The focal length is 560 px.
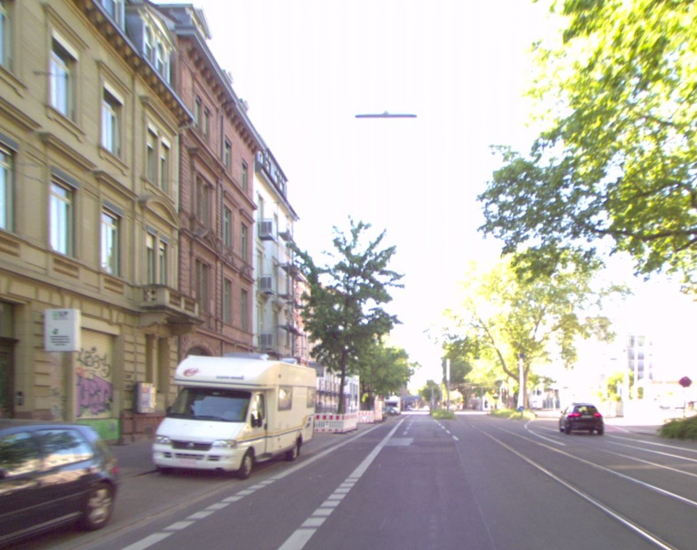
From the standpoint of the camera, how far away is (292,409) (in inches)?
586

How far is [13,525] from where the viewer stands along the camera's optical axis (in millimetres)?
5610

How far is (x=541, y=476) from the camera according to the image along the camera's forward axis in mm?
10601

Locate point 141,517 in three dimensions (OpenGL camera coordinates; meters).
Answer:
(-3.16, -3.70, -8.32)

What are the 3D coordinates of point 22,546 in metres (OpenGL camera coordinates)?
(-3.39, -2.83, -5.74)

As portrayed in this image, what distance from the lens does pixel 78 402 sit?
17.1 metres

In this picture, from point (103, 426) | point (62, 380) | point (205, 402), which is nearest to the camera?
point (205, 402)

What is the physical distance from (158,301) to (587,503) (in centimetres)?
1620

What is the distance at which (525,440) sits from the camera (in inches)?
818

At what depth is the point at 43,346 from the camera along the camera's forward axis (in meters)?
15.3

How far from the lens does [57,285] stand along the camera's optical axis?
634 inches

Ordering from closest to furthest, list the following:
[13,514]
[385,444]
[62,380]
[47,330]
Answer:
[13,514]
[47,330]
[62,380]
[385,444]

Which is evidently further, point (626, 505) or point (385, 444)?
point (385, 444)

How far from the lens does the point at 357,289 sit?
35.7 m

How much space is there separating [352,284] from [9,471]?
3062 cm

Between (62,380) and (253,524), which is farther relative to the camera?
(62,380)

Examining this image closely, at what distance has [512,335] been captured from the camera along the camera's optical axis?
59.9 meters

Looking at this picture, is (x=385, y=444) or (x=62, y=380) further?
(x=385, y=444)

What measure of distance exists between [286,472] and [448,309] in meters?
52.5

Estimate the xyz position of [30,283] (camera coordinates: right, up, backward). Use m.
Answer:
(-7.80, -0.39, -15.29)

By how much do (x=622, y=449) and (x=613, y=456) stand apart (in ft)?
8.78

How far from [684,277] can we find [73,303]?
29.3 metres

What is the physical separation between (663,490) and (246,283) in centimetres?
2623
